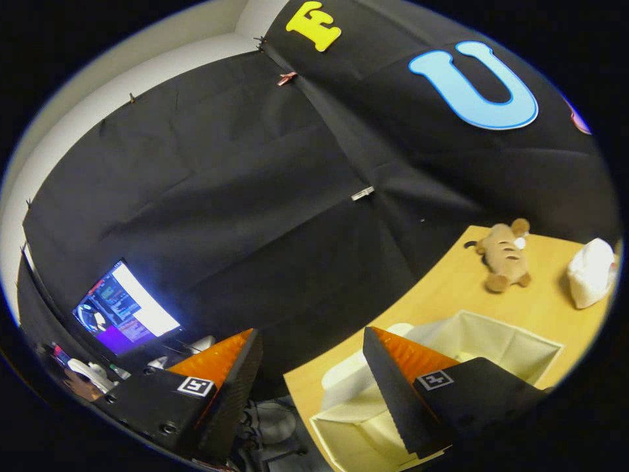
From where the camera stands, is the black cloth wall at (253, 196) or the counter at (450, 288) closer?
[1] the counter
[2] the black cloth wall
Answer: 1
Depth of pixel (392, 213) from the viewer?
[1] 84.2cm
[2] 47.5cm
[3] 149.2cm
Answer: 1
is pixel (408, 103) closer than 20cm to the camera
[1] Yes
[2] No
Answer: 2
